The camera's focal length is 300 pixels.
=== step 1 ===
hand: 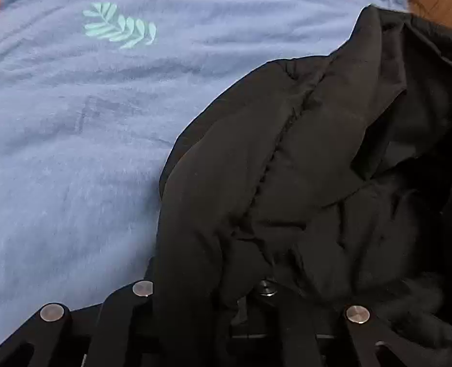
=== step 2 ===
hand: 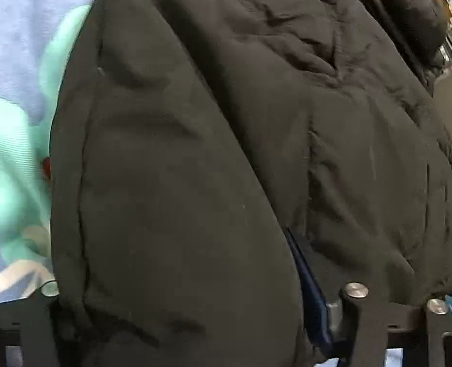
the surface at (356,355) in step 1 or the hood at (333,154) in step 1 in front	the surface at (356,355) in step 1
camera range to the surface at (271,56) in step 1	0.286 meters
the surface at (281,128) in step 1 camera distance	0.103 meters
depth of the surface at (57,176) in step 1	0.160 meters
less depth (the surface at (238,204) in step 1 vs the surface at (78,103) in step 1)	the surface at (238,204) in step 1
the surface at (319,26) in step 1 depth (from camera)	0.357 meters
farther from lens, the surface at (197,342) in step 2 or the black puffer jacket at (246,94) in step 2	the black puffer jacket at (246,94) in step 2
